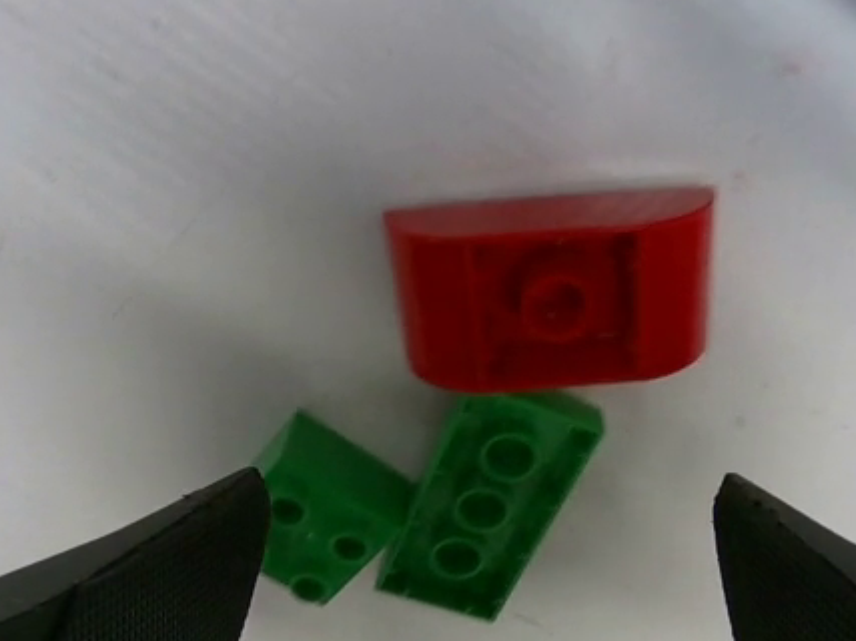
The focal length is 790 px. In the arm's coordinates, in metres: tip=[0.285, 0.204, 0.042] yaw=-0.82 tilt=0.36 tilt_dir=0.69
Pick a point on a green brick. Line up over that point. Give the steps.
Green brick: at (510, 461)
Going straight down, the gripper lands at: (490, 426)
Gap right in the picture ≈ 0.005 m
Gap up in the picture ≈ -0.011 m
Picture right, in the arm's axes = (cos(yaw), sin(yaw)) = (cos(-0.82), sin(-0.82)) = (0.682, -0.731)
Picture up, in the arm's axes = (-sin(yaw), cos(yaw)) = (0.731, 0.682)
Move = gap right × picture right + gap up × picture up = 0.005 × (0.682, -0.731) + (-0.011) × (0.731, 0.682) = (-0.005, -0.011) m
Goal = tip + move = (0.285, 0.204) + (-0.005, -0.011) = (0.280, 0.193) m
Length of the move = √((-0.005)² + (-0.011)²) = 0.012 m
Lined up before the move (within 0.02 m)? 0.012 < 0.02, so yes
